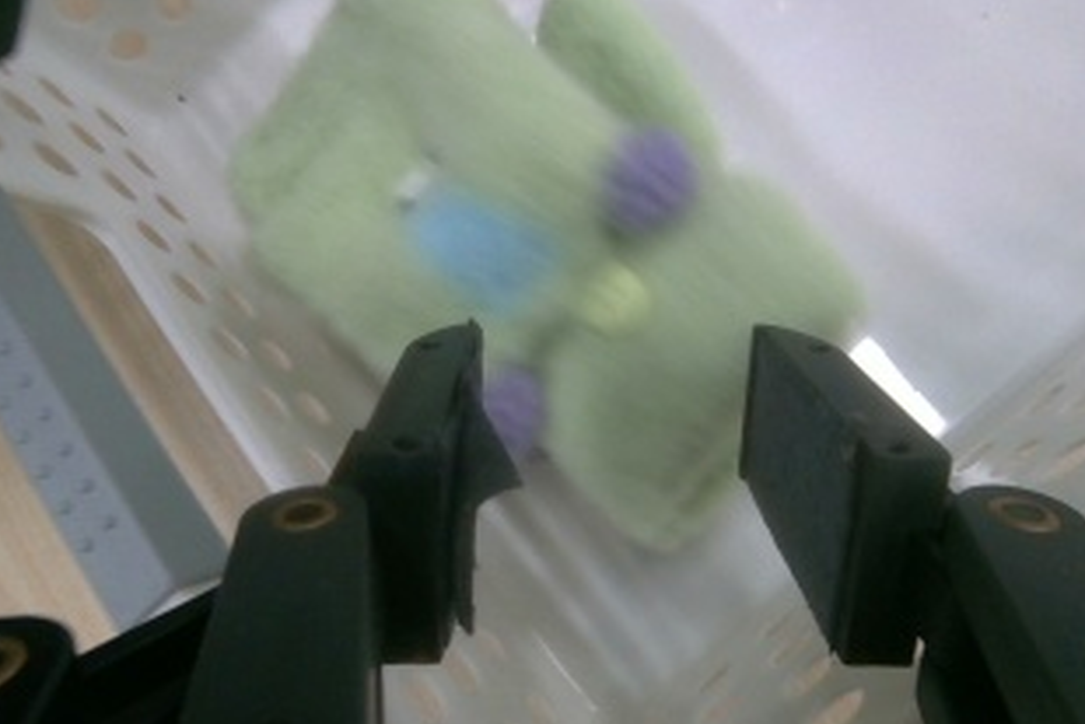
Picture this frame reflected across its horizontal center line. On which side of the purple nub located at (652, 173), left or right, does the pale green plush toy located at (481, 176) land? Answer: left
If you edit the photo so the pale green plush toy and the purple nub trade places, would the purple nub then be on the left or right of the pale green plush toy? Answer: left
